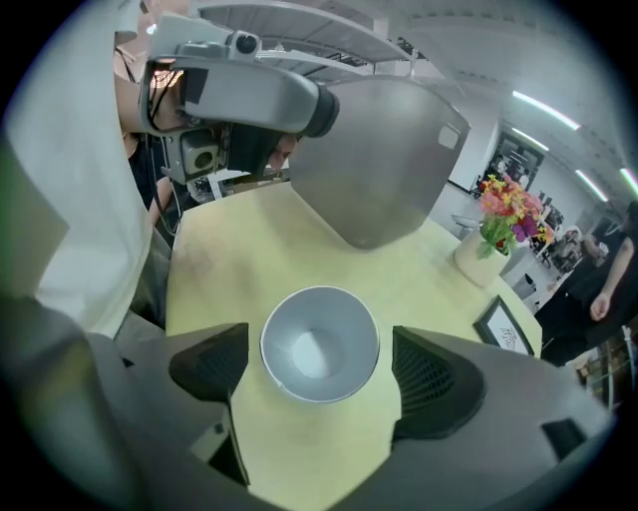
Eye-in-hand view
Measured in 3D, the distance from the grey basket at x=390, y=161 to point x=323, y=216 is one hundred eighty-seven millimetres.
Weighing point x=313, y=216 against the grey basket at x=390, y=161 for camera distance, the nearer is the grey basket at x=390, y=161.
Of point x=218, y=320 and point x=323, y=216, the lower depth value goes to point x=218, y=320.
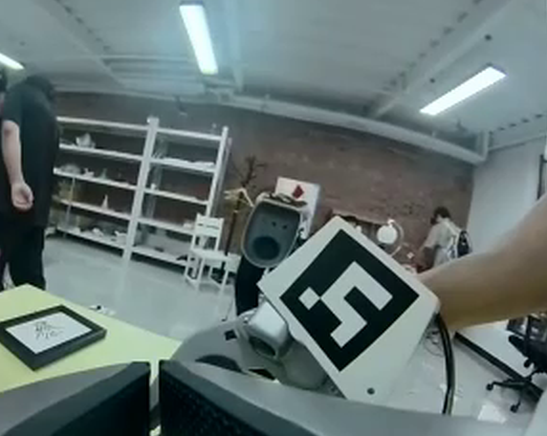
Measured in 3D, the distance from point x=94, y=358 to point x=134, y=249 is three thousand six hundred ninety-six millimetres.
Weighing point x=169, y=201 against point x=320, y=364 for camera distance, the nearer is point x=320, y=364.
Of point x=94, y=358 and point x=119, y=102, the lower depth value goes to point x=94, y=358.
